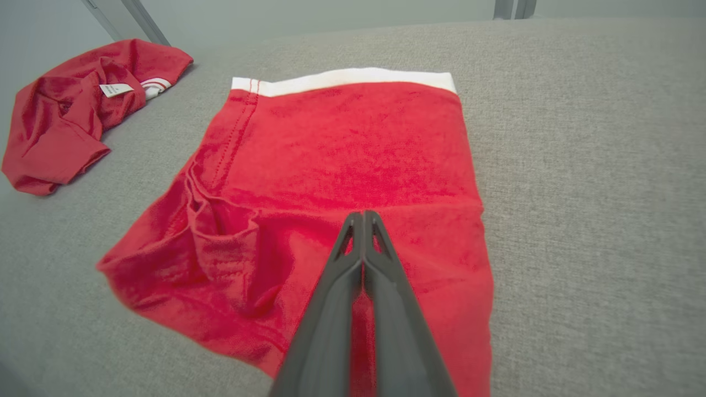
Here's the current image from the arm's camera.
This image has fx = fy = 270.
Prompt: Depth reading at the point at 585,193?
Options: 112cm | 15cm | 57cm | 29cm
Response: 15cm

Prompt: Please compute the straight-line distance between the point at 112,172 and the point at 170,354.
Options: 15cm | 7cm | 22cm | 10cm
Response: 22cm

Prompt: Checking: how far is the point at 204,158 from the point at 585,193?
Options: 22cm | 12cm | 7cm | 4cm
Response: 22cm

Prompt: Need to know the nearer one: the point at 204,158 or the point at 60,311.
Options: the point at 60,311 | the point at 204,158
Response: the point at 204,158

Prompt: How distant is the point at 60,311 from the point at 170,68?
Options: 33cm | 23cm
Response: 33cm

